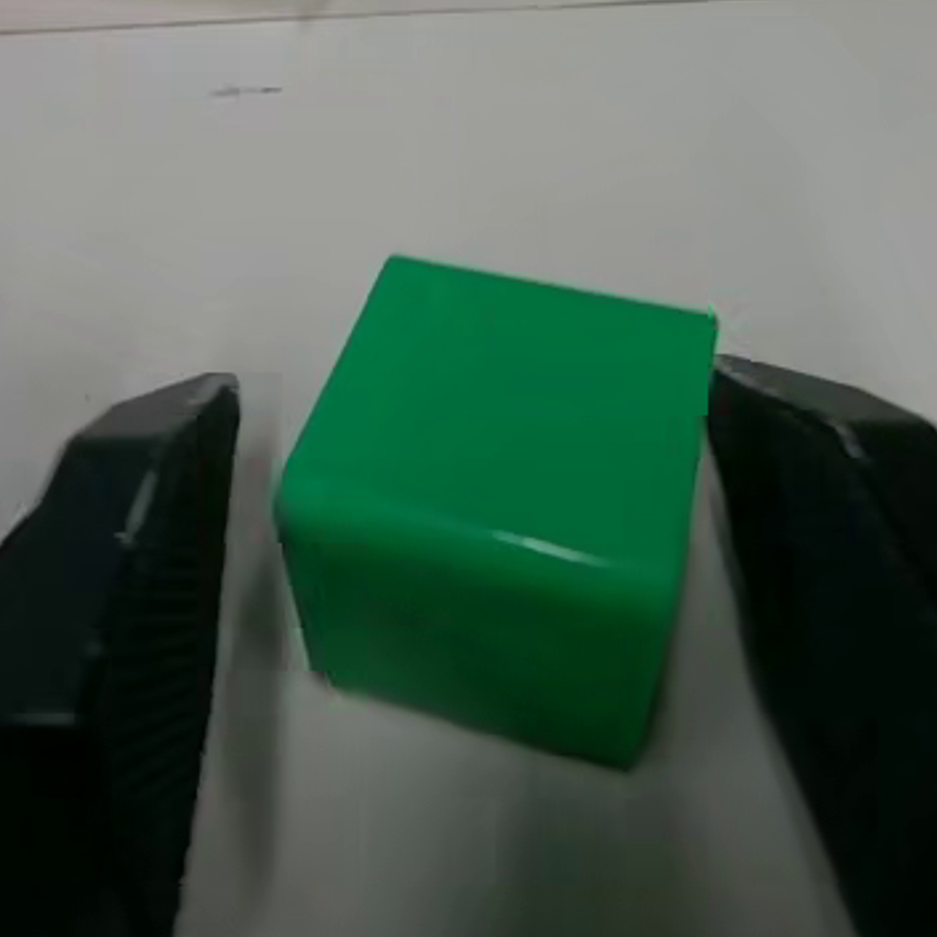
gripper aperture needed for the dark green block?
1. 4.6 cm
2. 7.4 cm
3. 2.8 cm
3
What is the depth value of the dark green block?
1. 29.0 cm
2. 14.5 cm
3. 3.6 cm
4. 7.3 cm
4
